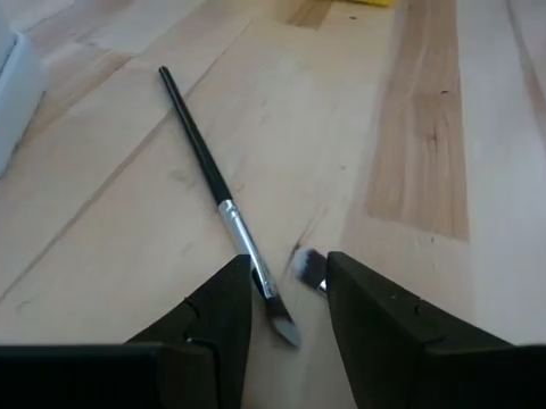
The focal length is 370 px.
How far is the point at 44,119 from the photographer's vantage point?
0.153 metres

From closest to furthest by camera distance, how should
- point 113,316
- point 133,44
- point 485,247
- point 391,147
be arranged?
point 113,316, point 485,247, point 391,147, point 133,44

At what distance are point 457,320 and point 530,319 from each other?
55 millimetres

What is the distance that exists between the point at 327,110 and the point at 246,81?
44mm

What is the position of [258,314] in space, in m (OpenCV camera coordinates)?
(-0.004, 0.031, 0.102)

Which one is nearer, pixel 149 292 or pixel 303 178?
pixel 149 292

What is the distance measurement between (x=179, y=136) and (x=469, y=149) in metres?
0.119

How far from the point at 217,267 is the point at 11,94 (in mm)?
106

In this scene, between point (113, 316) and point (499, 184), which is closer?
point (113, 316)

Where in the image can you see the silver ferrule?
(240, 241)

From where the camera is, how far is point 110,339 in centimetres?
9.4

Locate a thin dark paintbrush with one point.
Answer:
(198, 148)

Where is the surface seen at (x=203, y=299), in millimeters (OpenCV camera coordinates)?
(-14, 19, 73)

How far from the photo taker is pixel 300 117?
16.3cm

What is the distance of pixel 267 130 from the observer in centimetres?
15.6

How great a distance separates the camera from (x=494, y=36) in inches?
8.92

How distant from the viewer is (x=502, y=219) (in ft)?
0.424

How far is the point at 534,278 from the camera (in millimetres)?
114

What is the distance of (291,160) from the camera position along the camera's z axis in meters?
0.144
